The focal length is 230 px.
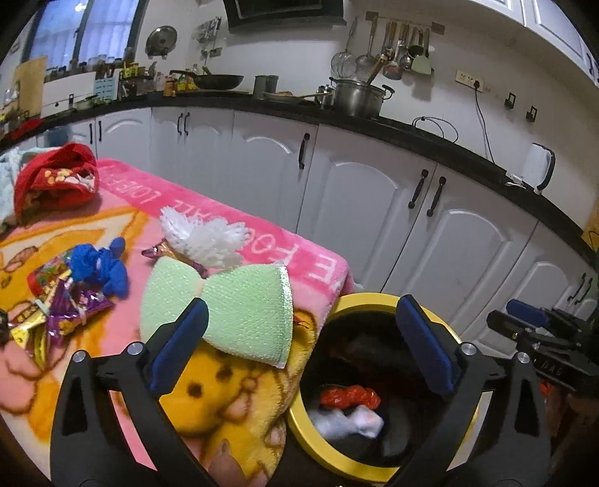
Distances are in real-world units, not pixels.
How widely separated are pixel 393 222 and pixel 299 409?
631 mm

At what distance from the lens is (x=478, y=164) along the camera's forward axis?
463mm

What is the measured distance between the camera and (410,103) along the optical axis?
3.025 feet

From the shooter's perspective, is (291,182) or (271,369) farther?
(291,182)

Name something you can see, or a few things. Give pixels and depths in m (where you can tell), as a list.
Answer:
- yellow-rimmed bin (365, 299): 0.322 m
- crumpled red plastic bag (350, 397): 0.359 m
- blurred white plastic bag (346, 422): 0.308 m
- red cloth bag (56, 180)

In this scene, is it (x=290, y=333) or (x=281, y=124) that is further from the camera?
(x=281, y=124)

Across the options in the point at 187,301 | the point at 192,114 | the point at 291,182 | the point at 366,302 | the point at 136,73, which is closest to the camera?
the point at 187,301

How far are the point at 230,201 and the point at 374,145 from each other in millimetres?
702

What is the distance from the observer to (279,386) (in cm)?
15.5

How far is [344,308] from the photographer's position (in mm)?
304

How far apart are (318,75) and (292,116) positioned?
647 millimetres

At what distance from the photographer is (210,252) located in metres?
0.174

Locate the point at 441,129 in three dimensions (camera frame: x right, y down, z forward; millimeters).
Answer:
(647, -495, 822)

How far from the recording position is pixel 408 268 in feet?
2.357

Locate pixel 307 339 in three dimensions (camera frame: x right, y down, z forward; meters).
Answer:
(0.007, 0.096, 0.203)

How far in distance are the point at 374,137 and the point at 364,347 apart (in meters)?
0.561

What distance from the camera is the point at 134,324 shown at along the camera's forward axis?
0.163m

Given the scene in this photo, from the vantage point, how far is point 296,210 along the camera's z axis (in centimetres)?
86.8
